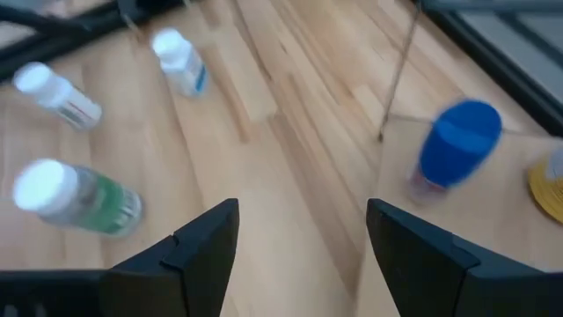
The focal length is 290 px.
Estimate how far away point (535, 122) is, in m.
0.32
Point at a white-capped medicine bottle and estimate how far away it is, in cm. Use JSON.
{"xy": [75, 198], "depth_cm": 26.9}
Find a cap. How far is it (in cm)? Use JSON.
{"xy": [46, 185], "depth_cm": 25.9}
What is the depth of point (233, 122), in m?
0.39
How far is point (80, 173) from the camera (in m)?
0.28
